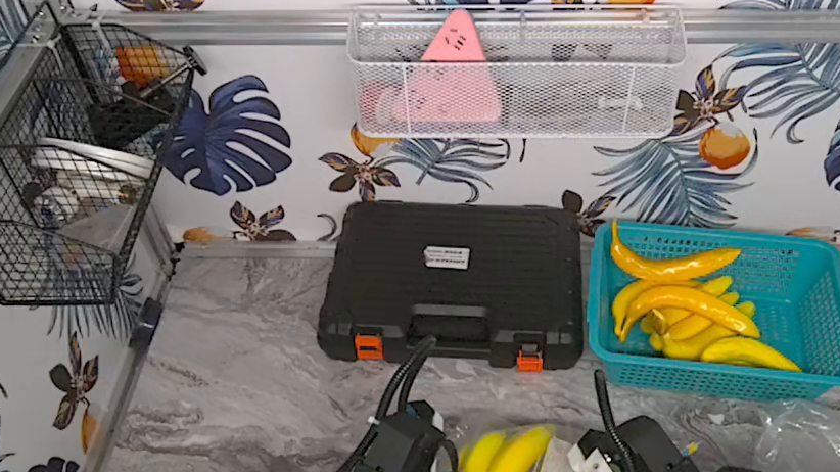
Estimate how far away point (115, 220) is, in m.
0.84
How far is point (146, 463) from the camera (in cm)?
99.8
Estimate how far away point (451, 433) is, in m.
1.03
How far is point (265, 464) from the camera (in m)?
1.00
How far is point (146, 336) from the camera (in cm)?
113.0
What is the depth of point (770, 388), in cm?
101.4
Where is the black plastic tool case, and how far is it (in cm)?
(446, 284), 110.3 cm
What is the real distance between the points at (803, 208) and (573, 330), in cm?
47.9
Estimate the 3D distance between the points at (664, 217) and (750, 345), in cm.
29.9
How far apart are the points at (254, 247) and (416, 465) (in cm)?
69.8
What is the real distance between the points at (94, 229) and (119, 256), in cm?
10.3
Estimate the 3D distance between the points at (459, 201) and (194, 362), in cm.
46.9
